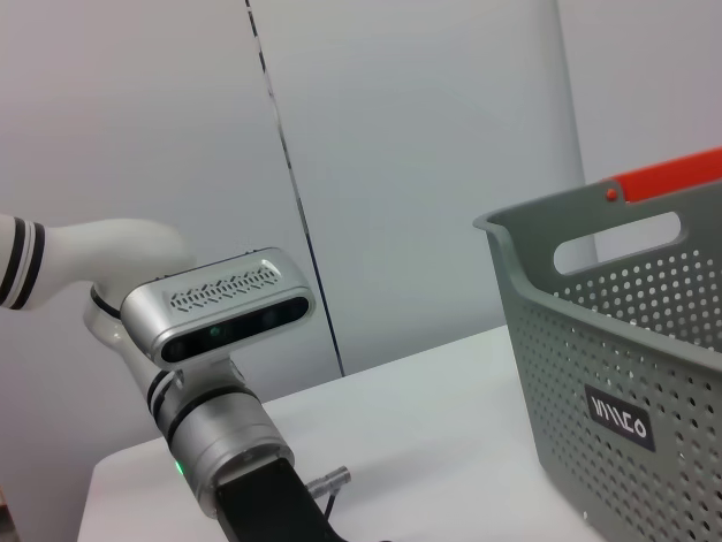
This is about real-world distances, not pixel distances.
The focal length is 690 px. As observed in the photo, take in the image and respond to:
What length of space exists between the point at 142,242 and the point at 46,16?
372 mm

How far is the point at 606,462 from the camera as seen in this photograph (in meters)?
0.385

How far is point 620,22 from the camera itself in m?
0.720

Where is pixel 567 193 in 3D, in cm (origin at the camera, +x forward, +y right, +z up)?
(51.9, 15.3, 5.7)

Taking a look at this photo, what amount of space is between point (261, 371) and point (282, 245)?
0.152m

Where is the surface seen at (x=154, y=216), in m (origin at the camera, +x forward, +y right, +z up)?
(0.768, -0.225, 0.059)

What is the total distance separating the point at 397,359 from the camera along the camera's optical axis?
0.872m

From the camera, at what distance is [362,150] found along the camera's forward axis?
0.813 m

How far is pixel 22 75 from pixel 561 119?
59.9cm

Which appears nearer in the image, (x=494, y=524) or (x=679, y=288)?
(x=494, y=524)

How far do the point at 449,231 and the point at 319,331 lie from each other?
0.201 m

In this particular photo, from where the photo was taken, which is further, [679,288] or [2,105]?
[2,105]

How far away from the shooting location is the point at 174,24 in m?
0.742

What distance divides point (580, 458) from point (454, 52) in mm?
536

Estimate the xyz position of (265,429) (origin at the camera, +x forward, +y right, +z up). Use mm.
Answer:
(431, -59, -98)

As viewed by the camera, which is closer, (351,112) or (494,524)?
(494,524)

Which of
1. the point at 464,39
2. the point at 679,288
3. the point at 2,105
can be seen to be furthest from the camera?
the point at 464,39

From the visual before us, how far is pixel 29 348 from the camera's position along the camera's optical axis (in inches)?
29.40

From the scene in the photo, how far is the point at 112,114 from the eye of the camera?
2.427 ft

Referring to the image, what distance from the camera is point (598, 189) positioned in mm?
526

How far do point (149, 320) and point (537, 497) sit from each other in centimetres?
29.0

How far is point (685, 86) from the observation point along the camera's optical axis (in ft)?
2.165

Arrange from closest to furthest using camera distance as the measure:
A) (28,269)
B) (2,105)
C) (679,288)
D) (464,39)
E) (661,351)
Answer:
(661,351) < (28,269) < (679,288) < (2,105) < (464,39)
